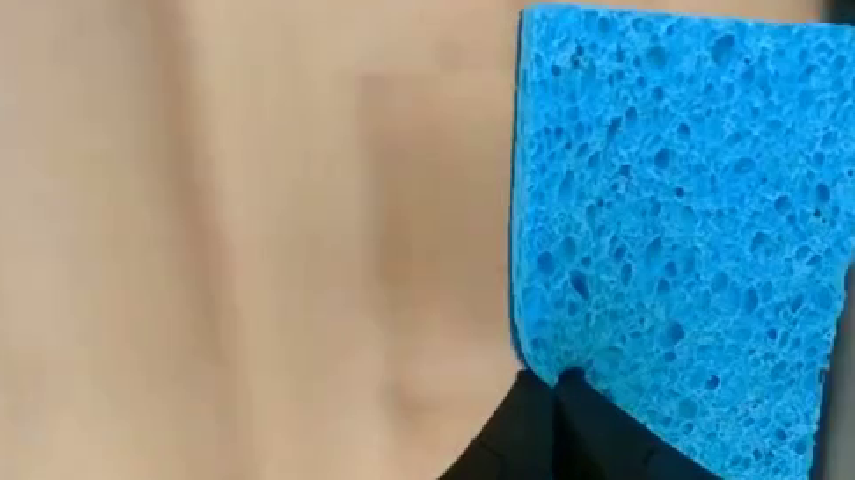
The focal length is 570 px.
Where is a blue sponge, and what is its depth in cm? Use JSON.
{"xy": [701, 122], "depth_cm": 9.9}
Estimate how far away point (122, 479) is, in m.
0.18
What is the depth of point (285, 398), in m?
0.19
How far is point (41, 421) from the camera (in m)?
0.18
